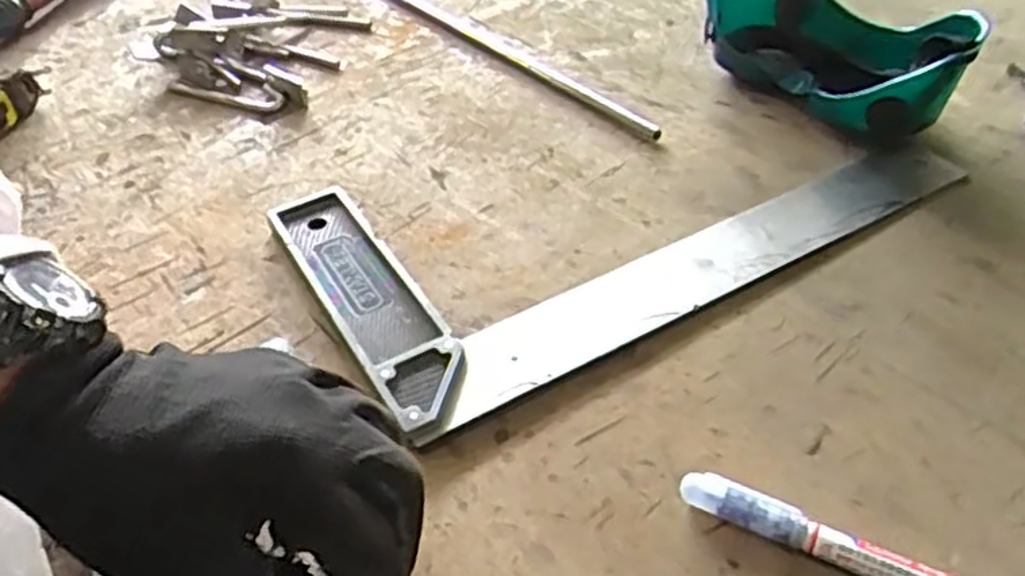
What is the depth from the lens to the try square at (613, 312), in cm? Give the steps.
Edges: (405, 436), (961, 167)
Real span across the view ≈ 34.9 cm
Apparent span = sqrt((961 - 405)^2 + (436 - 167)^2) = 618 px
Focal length ≈ 850 px
Distance = focal length * real span / apparent span = 850 * 34.9 / 618 = 48.0 cm
